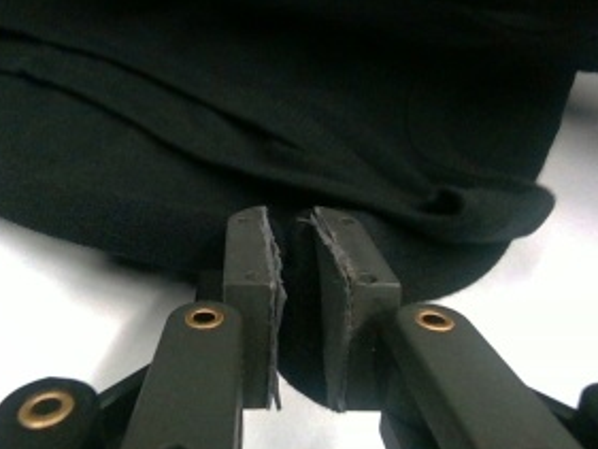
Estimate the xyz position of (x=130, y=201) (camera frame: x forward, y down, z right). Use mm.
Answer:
(120, -6, -45)

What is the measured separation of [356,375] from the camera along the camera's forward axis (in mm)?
81

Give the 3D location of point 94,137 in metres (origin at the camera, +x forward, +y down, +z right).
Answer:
(0.149, -0.030, -0.069)

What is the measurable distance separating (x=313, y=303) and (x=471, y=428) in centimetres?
4.8

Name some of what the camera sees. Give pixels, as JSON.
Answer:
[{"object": "cloth", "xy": [309, 271]}]

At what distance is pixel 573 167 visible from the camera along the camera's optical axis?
19.8 cm

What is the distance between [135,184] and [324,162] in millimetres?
61

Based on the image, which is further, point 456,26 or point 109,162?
point 456,26

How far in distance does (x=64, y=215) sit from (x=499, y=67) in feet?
0.60

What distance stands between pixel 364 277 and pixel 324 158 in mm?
81

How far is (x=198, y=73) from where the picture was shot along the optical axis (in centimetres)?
17.8

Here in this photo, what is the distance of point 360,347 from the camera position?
80 millimetres

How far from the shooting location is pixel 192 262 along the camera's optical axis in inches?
4.46

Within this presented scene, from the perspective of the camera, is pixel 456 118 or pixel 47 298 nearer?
pixel 47 298

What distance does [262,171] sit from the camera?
14.3cm

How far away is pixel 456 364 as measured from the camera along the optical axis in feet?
0.21

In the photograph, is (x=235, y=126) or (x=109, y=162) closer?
(x=109, y=162)

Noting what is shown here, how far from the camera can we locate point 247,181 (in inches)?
5.69
